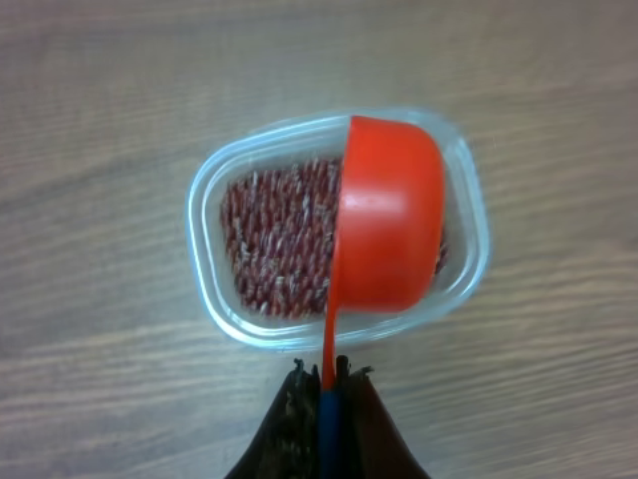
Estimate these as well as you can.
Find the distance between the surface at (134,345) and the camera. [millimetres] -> Approximately 301 millimetres
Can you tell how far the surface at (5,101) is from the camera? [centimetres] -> Approximately 31 centimetres
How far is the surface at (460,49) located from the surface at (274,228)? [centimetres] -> Approximately 19 centimetres
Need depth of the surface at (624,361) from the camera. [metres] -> Approximately 0.30 metres
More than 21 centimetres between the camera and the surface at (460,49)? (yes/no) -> Yes
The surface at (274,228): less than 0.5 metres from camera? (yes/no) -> Yes
